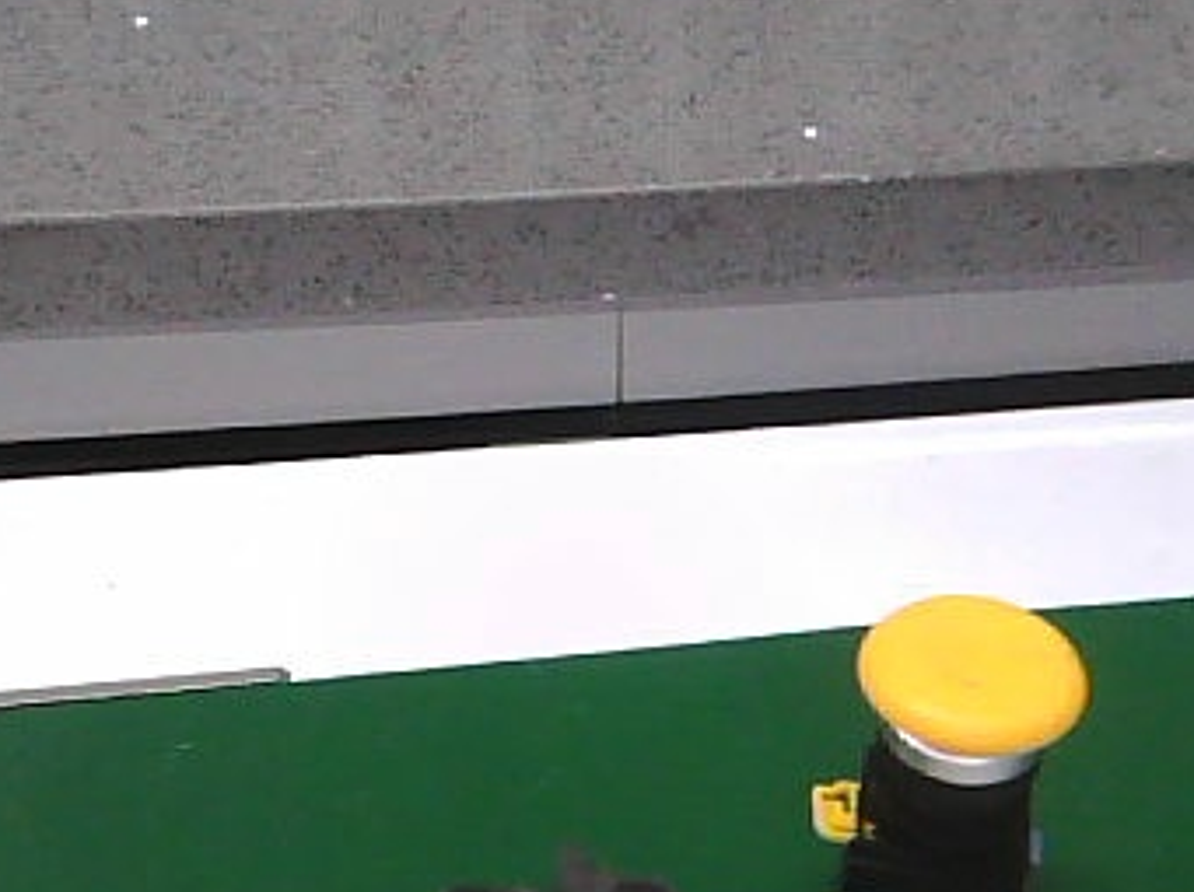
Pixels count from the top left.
Could a parallel gripper set to 2 cm close around the yellow button seen at [971, 676]?
A: No
B: Yes
Answer: A
